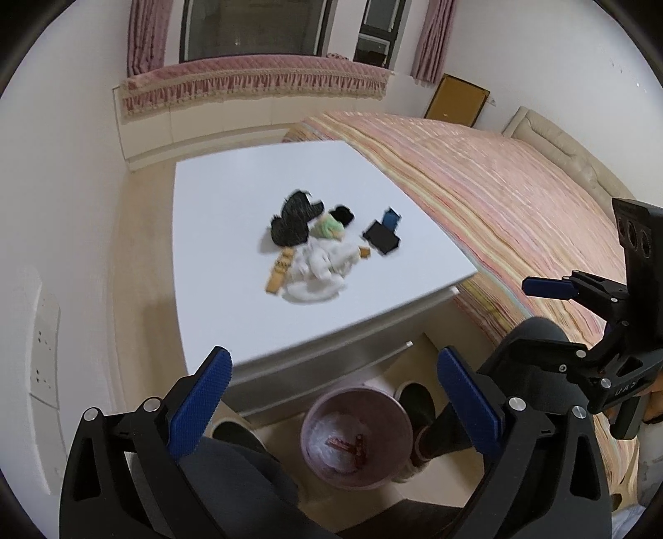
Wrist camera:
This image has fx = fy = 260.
Input: Point to the striped pink cover, then give the depth in metres. If something is missing from the image, reply 'NOT_FOUND'.
Output: (517,198), 0.704 meters
Input: Tell me the distance between point (465,225) and the white bedside table located at (223,215). If something is missing from the image, reply 'NOT_FOUND'.
Output: 0.515 meters.
Input: Where along the depth axis is point (145,191), counting from the camera?
Output: 1.056 meters.
Input: Give an estimate of the distance between point (287,363) and point (206,235).
Output: 0.168 meters.
Input: Give me the range from the camera to the tan wrapper strip. If something is missing from the image, reply 'NOT_FOUND'.
Output: 0.240 meters.
